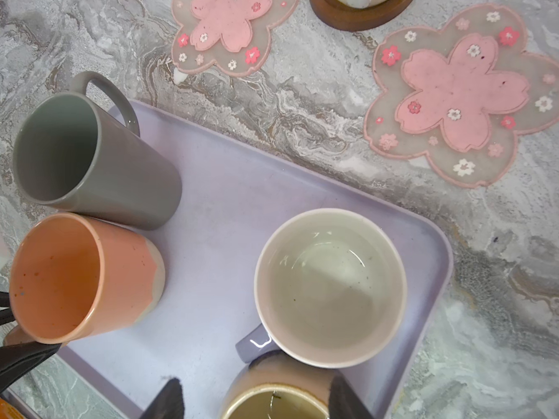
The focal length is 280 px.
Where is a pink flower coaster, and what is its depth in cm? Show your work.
Location: (470, 94)
Opposite edges: (396, 32), (516, 154)
Apparent span = √((516 − 396)² + (154 − 32)²) = 171 px
Physical span ≈ 14.6 cm
Depth = focal length × physical span ÷ apparent span = 280 × 14.6 ÷ 171 = 23.9 cm
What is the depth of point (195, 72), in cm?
32.2
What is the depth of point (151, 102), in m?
0.332
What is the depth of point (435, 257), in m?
0.227
